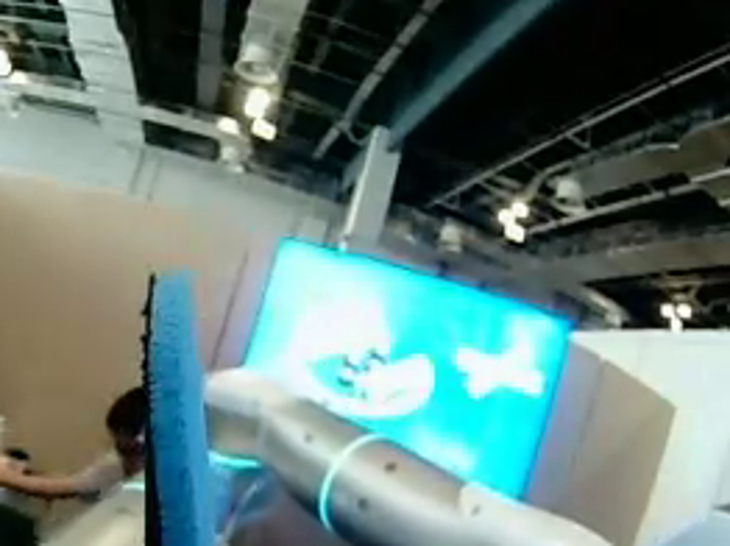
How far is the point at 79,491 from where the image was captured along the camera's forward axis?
5.629 ft

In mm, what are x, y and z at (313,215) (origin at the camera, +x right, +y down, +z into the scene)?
(-630, -727, 7501)

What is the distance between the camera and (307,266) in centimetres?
203.4

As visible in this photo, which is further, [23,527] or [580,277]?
[580,277]

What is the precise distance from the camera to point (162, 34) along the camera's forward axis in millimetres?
5768

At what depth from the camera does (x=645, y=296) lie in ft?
24.713

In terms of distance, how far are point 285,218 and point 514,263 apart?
300.5 centimetres

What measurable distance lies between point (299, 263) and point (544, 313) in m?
0.844

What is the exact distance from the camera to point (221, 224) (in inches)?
92.35

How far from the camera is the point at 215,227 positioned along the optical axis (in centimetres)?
234.0

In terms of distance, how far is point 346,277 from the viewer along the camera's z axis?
2.011m

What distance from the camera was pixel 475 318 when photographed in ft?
6.304

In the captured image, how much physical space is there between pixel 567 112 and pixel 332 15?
234.3 centimetres

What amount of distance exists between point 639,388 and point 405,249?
16.976 feet

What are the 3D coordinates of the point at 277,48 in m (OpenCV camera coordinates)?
(-0.685, -2.115, 5.208)

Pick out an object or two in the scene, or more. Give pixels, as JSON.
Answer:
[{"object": "insole", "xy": [182, 519]}]

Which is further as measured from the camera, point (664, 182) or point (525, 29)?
point (664, 182)

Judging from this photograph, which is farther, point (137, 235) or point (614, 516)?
point (614, 516)
